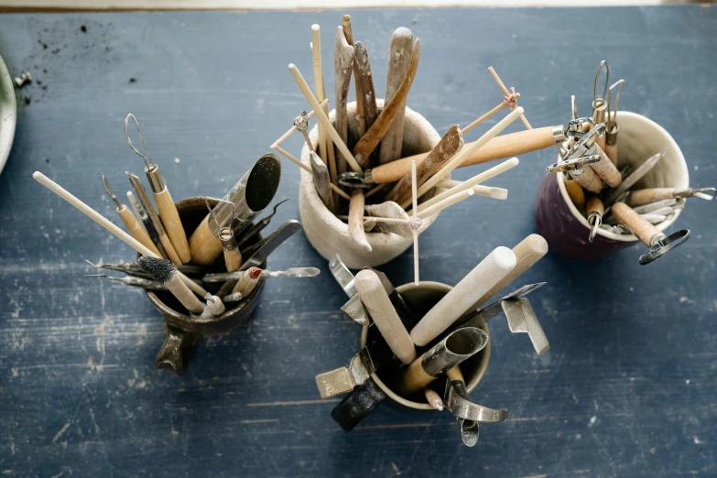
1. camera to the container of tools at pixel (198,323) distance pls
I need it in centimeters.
The camera is 60.3 centimeters from the container of tools at pixel (198,323).
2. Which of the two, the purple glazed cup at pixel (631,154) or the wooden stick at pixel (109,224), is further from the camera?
That would be the purple glazed cup.
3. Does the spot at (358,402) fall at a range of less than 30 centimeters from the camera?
No
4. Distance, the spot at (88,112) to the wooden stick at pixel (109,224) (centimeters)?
Straight line: 21.1 centimeters.
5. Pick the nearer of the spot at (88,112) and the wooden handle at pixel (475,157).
The closer one is the wooden handle at pixel (475,157).
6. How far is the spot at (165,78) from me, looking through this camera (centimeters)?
Maybe 73.2 centimeters.
